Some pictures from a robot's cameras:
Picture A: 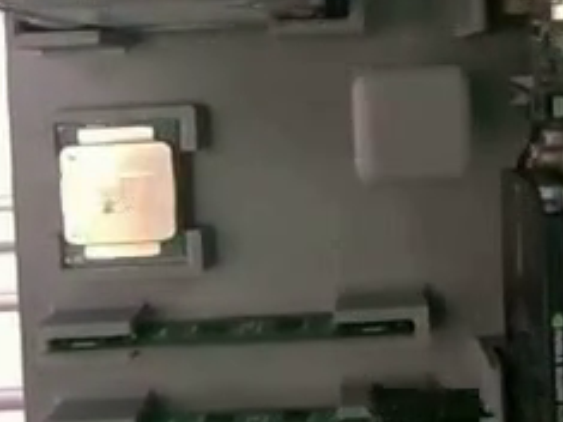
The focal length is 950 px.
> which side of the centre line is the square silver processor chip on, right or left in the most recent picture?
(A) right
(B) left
B
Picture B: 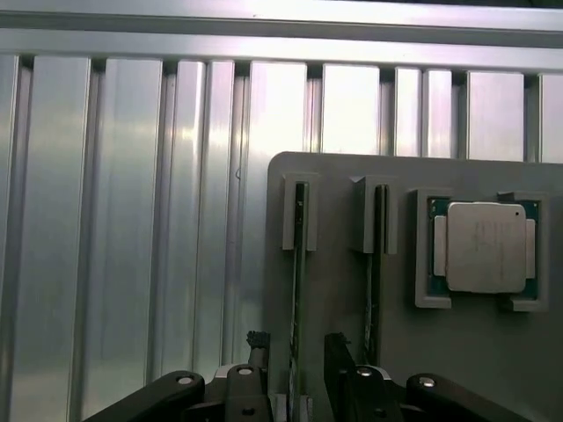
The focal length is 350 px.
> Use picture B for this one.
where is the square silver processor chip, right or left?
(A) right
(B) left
A
